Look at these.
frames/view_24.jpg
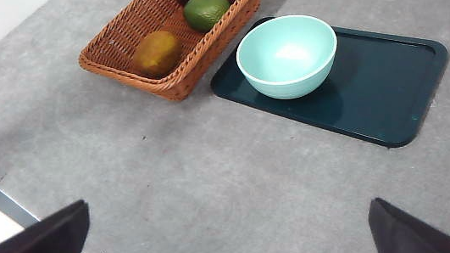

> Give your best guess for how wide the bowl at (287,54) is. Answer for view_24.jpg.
116 mm
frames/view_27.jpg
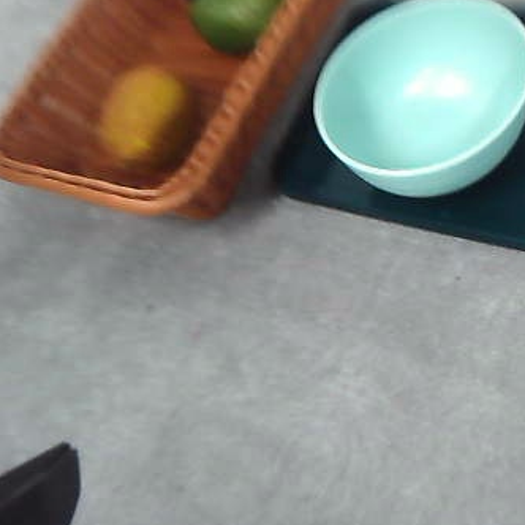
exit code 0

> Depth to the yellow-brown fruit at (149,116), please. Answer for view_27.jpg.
454 mm
